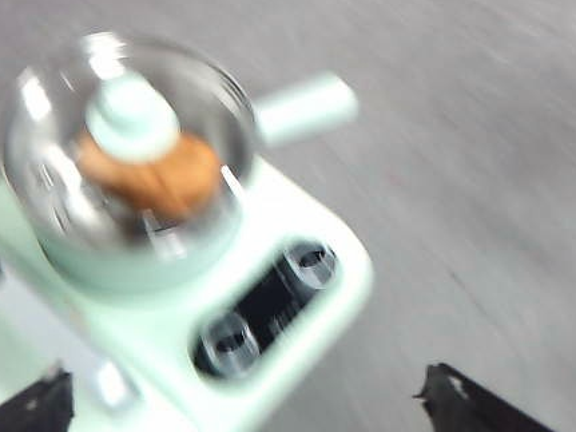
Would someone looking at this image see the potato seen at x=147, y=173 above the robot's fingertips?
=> yes
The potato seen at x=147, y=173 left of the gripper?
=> yes
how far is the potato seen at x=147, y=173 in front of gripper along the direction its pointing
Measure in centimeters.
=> 24.5 cm
